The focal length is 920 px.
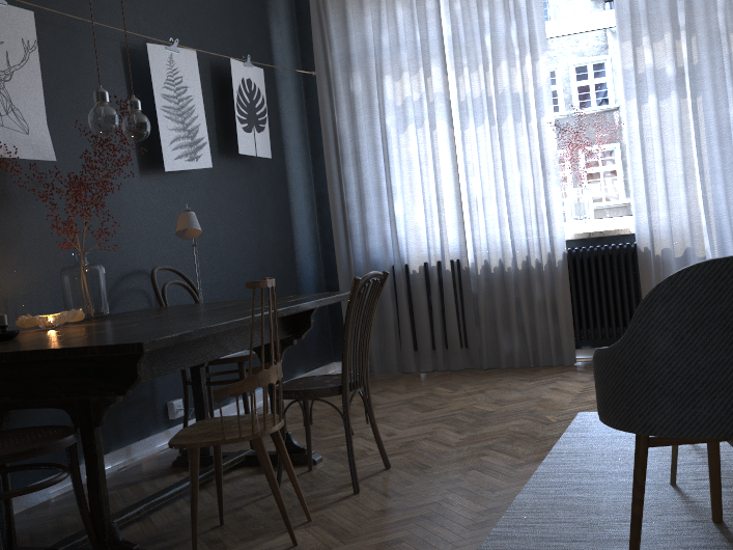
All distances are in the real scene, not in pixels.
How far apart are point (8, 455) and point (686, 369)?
1.87m

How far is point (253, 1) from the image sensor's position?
6030 millimetres

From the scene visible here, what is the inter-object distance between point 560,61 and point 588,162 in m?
0.74

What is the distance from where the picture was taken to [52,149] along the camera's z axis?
3.99 m

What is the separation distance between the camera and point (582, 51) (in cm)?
605

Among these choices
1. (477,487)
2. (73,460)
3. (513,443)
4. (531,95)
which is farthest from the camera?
(531,95)

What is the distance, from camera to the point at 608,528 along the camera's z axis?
2746mm

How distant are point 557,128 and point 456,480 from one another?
335 centimetres

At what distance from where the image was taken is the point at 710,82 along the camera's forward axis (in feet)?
17.7

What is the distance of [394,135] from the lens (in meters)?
6.22

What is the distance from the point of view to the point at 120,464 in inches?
172

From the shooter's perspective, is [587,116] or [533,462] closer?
[533,462]

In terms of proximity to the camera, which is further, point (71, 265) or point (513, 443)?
point (71, 265)

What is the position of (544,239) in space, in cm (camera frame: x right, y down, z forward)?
(114, -23, 583)

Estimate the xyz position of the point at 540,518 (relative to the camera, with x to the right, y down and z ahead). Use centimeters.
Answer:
(55, 77, 291)

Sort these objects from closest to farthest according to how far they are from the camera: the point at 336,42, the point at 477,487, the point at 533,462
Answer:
the point at 477,487
the point at 533,462
the point at 336,42

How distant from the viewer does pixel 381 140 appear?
626 cm

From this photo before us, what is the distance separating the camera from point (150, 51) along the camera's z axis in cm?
476

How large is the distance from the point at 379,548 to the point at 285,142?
393 cm

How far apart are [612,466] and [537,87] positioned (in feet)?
9.91

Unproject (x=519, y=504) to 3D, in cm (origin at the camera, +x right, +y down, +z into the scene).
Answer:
(52, 77, 308)

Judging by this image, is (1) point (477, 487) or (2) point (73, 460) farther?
(1) point (477, 487)

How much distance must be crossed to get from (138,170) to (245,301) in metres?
1.09
